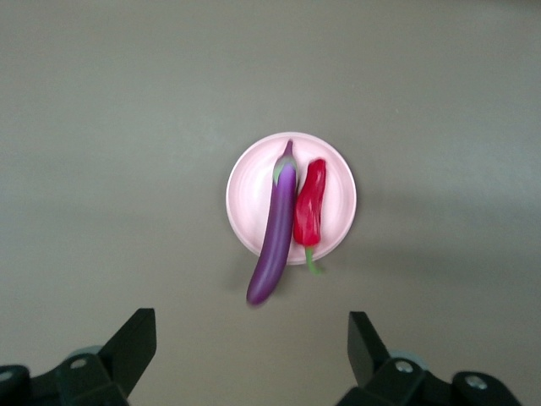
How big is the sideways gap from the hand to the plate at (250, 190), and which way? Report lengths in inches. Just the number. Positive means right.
-1.0
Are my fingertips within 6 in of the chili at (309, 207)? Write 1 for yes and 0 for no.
0
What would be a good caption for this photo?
A purple eggplant and a red chili rest on a pink plate.
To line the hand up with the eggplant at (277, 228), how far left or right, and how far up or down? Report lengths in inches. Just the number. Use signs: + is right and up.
[0.6, 0.1]
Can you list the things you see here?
Plate, eggplant, red chili pepper, black gripper fingers
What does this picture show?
It shows a pink plate holding an eggplant and a red chili pepper on a plain grayish surface, with two black gripper fingers at the bottom edge.
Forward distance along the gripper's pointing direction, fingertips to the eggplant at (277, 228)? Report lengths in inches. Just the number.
12.1
